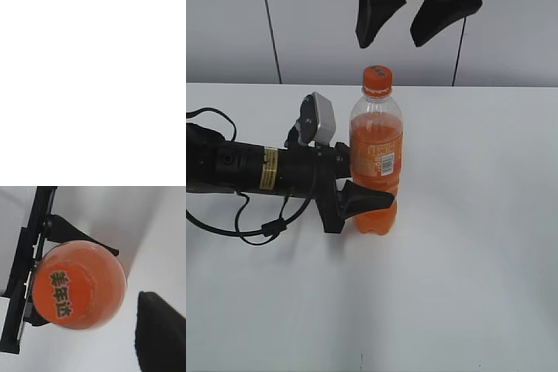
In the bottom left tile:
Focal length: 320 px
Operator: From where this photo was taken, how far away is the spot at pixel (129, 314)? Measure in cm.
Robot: ~38.7 centimeters
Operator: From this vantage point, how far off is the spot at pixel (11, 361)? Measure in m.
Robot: ~0.408 meters
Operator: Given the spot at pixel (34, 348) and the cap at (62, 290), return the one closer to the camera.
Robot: the cap at (62, 290)
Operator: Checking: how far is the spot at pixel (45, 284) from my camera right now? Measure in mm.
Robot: ~153 millimeters
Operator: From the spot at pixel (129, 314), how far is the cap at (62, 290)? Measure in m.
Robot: ~0.245 meters
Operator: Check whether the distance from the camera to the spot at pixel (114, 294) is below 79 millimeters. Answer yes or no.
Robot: no
